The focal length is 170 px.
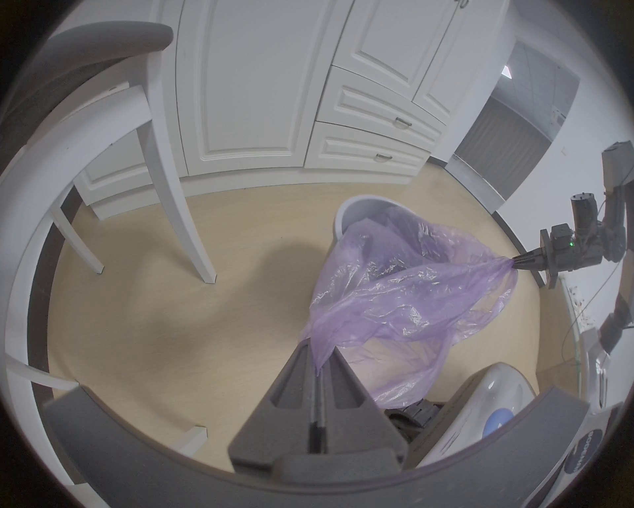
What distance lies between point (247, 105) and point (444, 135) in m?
1.03

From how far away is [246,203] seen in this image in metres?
0.55

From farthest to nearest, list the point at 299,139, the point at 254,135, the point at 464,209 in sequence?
the point at 464,209
the point at 299,139
the point at 254,135

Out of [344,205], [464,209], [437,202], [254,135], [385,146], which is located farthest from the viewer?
[464,209]

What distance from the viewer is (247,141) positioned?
17.36 inches

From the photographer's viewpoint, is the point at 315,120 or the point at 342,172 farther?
the point at 342,172

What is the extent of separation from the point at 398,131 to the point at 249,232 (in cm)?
74.5

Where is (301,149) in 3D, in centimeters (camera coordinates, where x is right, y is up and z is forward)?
(-5.3, 37.1, 54.5)

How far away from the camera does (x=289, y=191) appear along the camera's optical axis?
0.64 meters

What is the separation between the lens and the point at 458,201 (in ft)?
4.16

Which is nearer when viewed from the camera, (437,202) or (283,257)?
(283,257)

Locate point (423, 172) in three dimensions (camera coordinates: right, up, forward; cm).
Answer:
(100.6, 77.6, 136.3)

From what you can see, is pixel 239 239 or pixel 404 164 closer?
pixel 239 239

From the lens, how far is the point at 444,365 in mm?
376

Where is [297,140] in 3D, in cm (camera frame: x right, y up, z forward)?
(-6.7, 38.3, 50.5)

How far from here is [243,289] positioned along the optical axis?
1.247 feet

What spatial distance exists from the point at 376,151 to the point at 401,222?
55.7 centimetres

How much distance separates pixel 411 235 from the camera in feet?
0.96

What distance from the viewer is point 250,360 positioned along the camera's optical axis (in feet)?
0.97

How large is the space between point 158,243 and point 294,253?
1.301ft

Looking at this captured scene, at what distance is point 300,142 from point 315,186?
212mm

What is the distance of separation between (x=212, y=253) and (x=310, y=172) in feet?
1.58

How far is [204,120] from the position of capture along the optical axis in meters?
0.33
